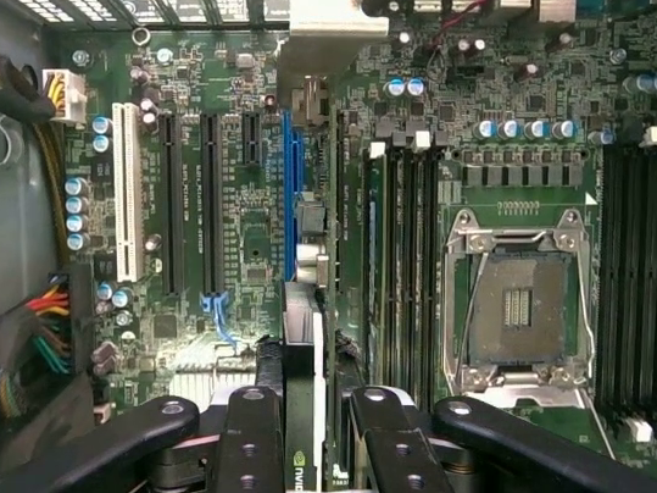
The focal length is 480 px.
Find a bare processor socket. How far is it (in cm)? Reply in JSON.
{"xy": [517, 311], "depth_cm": 24.8}
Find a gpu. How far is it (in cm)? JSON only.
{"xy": [301, 337], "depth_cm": 13.3}
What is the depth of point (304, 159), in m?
0.240
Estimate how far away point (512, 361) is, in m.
0.248
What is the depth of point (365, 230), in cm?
24.4
